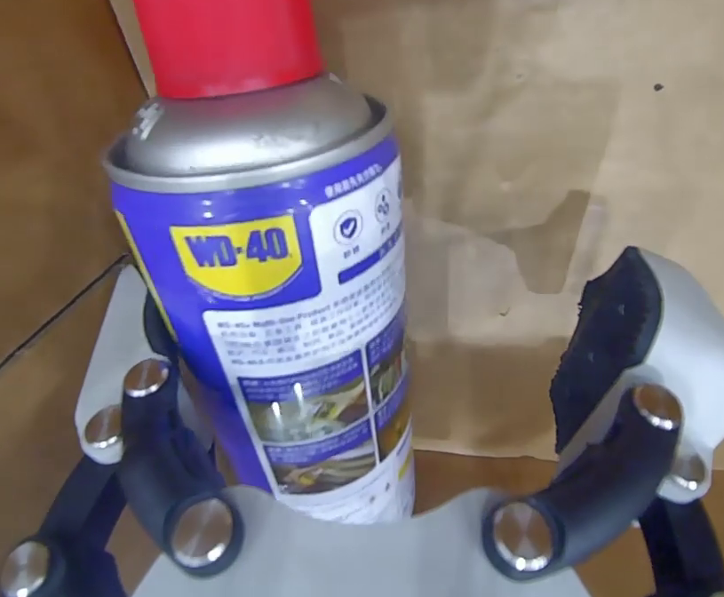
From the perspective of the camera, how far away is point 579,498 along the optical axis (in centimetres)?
6.5

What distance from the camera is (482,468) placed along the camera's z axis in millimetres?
205

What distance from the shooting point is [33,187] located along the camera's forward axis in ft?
0.319

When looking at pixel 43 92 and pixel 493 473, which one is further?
pixel 493 473

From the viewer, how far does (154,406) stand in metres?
0.081

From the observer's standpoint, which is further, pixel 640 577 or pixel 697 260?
pixel 640 577

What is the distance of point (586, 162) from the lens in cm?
10.8

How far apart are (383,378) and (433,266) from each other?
0.179 ft

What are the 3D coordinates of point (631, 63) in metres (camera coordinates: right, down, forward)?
(0.064, -0.055, 0.090)

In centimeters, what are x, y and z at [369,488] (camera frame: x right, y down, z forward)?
(0.1, 4.8, 11.3)

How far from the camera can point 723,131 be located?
0.311 ft

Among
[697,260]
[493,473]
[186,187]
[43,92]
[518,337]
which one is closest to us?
[186,187]

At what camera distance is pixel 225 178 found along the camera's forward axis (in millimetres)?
65

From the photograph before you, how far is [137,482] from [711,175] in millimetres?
147

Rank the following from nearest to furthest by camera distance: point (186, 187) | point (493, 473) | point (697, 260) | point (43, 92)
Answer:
point (186, 187), point (43, 92), point (697, 260), point (493, 473)

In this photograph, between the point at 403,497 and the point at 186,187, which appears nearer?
the point at 186,187

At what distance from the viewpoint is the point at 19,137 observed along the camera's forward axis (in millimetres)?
93

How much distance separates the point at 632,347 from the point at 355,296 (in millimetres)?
54

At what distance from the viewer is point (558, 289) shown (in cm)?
13.7

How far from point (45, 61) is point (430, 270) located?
0.121 m

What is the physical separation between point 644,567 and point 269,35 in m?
0.220

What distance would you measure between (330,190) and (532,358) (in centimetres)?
11.9

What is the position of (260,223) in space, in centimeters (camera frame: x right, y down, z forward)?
(-1.7, -1.2, 6.9)
